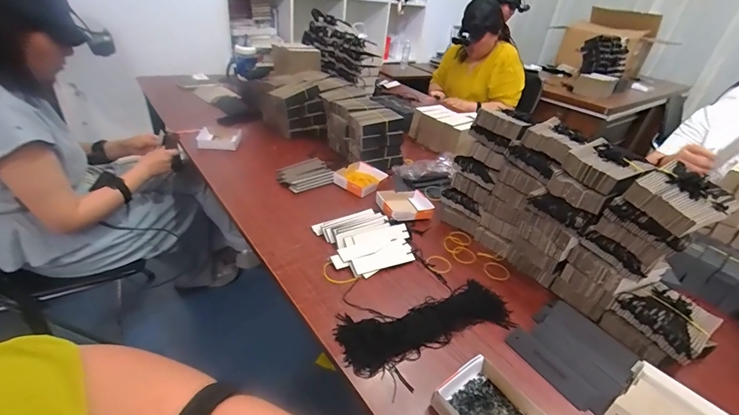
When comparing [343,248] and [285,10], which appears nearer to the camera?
[343,248]

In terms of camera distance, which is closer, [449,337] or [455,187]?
[449,337]

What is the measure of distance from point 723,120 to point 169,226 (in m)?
1.73

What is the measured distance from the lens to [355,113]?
994 mm

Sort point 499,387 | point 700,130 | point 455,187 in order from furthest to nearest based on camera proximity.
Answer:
1. point 700,130
2. point 455,187
3. point 499,387

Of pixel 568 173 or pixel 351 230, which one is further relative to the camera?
pixel 351 230

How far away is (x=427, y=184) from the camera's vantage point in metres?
0.96

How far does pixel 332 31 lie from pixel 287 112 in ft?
1.91

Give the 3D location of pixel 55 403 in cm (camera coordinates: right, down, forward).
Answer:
(-20.7, 13.0, 23.2)

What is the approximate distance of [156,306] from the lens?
4.348ft

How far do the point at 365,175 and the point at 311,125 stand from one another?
312mm

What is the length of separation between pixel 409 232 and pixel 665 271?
46.2 centimetres

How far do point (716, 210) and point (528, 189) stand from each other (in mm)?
259

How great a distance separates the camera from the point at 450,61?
187.4cm

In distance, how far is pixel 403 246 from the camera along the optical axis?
70.9cm

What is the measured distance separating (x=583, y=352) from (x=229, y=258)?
124.5 centimetres

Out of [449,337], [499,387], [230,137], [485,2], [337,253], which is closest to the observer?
[499,387]

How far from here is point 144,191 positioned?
1030 millimetres

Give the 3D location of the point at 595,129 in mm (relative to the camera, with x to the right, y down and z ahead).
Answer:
(1300, -448, 2016)

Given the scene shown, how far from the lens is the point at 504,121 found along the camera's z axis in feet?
2.28

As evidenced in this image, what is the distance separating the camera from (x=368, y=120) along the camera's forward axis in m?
0.96

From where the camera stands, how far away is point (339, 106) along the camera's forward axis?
1.04m

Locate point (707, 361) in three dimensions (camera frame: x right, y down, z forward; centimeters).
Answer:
(56.3, 25.7, 58.5)
